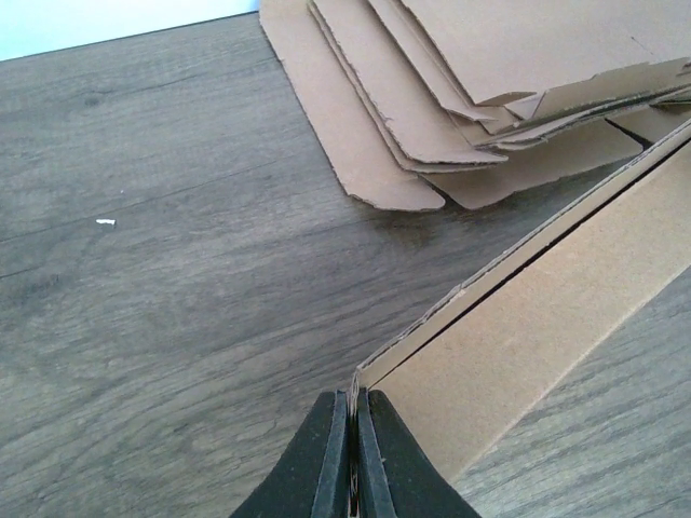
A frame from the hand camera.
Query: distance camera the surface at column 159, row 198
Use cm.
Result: 32.2 cm
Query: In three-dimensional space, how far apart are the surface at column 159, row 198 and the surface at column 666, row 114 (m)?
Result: 0.425 m
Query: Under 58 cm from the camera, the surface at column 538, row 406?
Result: yep
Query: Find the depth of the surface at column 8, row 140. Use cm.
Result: 35.4 cm
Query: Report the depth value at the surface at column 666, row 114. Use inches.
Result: 14.1 in
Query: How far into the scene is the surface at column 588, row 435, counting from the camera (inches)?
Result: 9.3 in
